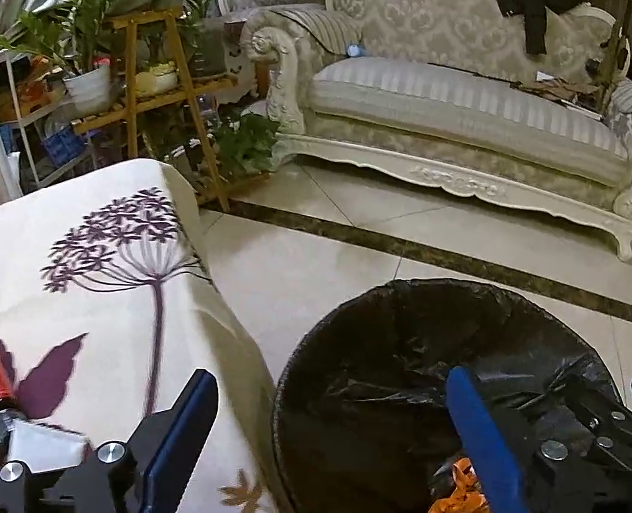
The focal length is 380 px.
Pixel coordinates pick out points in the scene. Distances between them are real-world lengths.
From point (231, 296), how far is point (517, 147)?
1085mm

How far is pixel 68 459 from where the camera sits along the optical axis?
122mm

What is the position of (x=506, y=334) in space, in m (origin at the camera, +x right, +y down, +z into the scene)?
(0.176, 0.071, 0.317)

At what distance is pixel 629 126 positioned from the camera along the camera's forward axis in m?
1.037

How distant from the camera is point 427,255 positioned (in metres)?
1.230

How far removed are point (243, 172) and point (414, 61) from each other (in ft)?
3.440

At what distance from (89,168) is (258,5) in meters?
2.066

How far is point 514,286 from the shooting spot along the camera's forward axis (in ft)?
3.657

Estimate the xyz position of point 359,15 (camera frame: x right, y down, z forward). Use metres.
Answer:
(0.212, -1.249, 1.682)

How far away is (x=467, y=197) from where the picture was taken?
4.941 feet

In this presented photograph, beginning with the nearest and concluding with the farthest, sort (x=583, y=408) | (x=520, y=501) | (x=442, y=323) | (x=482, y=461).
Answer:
(x=520, y=501) → (x=482, y=461) → (x=583, y=408) → (x=442, y=323)

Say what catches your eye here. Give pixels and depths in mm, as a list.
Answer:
- cloth-covered table (35, 258): 234 mm

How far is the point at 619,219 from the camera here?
3.812 ft

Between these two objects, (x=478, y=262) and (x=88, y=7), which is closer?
(x=88, y=7)

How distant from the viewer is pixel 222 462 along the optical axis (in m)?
0.133

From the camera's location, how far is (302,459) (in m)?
0.220

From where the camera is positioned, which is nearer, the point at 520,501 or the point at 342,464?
the point at 520,501

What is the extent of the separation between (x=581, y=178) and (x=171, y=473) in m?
1.534
